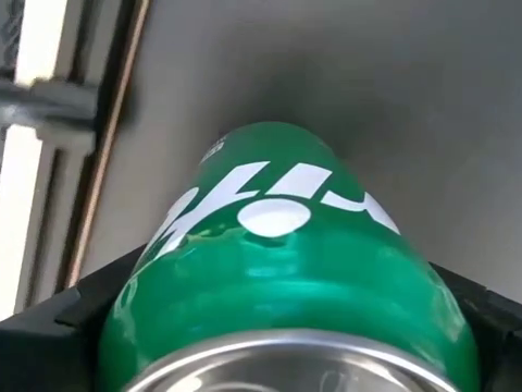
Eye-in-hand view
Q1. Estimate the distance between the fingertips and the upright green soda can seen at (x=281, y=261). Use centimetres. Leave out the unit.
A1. 5.5

